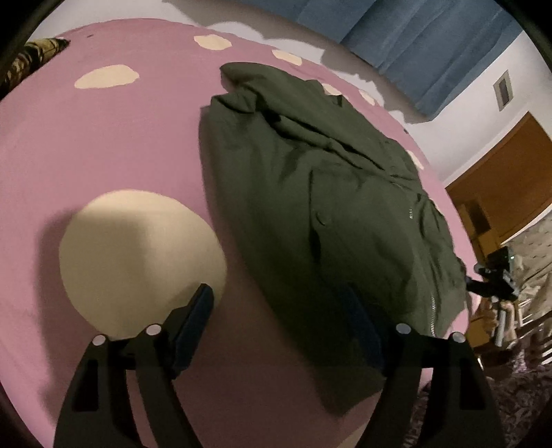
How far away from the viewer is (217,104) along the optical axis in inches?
7.34

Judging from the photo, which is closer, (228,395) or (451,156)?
(228,395)

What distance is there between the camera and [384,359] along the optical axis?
0.191ft

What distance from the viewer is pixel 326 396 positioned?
113 mm

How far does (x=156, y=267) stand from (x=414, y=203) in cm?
37.2

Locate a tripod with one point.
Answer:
(497, 276)

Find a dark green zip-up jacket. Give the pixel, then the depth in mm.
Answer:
(328,207), 180 mm

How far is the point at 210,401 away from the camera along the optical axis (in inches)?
3.32

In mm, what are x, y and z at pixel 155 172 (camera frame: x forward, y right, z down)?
(136, -91, -45)

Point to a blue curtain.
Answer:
(414, 34)

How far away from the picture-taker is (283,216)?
160 millimetres

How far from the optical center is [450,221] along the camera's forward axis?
53.3cm

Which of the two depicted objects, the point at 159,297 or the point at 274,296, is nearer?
the point at 159,297

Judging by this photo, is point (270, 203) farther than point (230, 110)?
No

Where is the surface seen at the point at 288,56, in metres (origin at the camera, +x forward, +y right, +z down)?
(0.496, 0.036, -0.556)

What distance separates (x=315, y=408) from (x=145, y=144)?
0.24 meters

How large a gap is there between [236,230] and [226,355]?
0.270ft

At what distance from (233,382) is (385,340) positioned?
8.5 cm

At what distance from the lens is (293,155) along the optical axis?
0.21 m

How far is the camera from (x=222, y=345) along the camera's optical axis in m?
0.10
